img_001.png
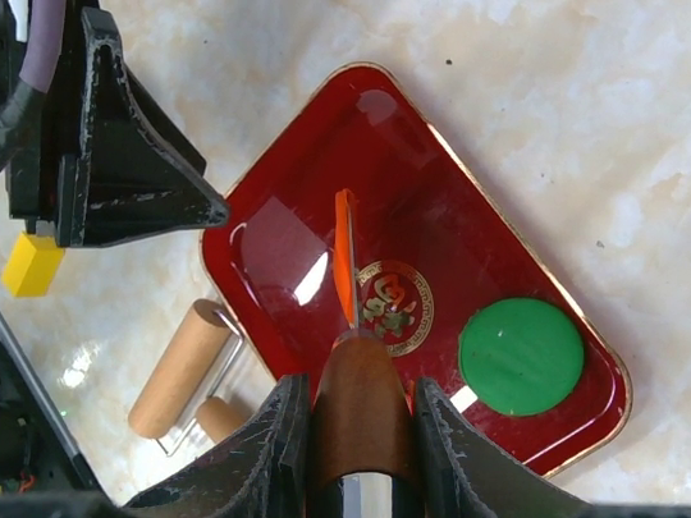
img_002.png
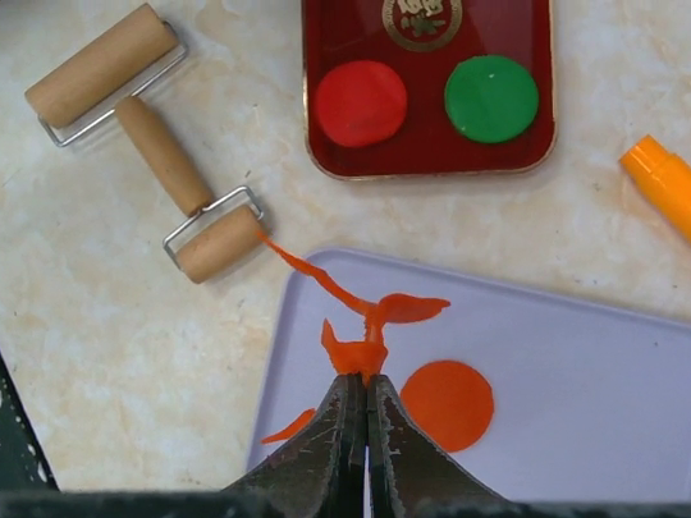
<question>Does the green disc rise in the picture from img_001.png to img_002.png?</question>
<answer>yes</answer>
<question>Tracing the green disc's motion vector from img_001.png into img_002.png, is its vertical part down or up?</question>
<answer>up</answer>
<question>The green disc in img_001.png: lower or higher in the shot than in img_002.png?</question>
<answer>lower</answer>
